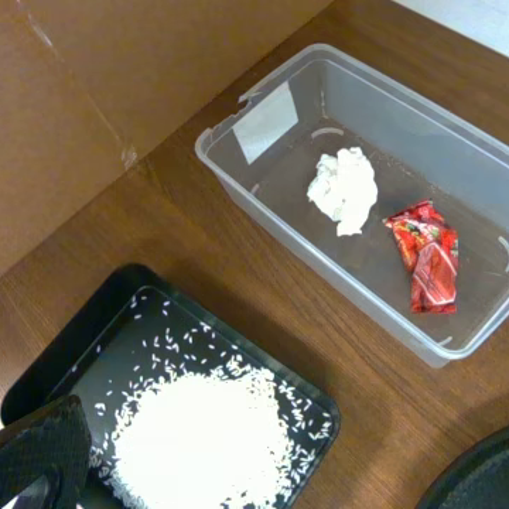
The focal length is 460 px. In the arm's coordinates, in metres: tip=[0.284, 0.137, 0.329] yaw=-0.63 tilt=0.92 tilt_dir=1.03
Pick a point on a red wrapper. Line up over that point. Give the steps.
Red wrapper: pixel (424, 235)
Where the gripper would land: (355, 468)
Gap right in the picture ≈ 0.073 m
Gap up in the picture ≈ 0.203 m
Picture right, in the arm's axes = (cos(yaw), sin(yaw)) = (cos(-0.63), sin(-0.63)) = (0.808, -0.589)
Picture up, in the arm's axes = (-sin(yaw), cos(yaw)) = (0.589, 0.808)
Move = gap right × picture right + gap up × picture up = 0.073 × (0.808, -0.589) + 0.203 × (0.589, 0.808) = (0.179, 0.121) m
New position = tip + move = (0.284, 0.137) + (0.179, 0.121) = (0.463, 0.258) m
Length of the move = √(0.179² + 0.121²) = 0.216 m
Lined up to begin with (within 0.02 m)? 0.216 ≥ 0.02, so no
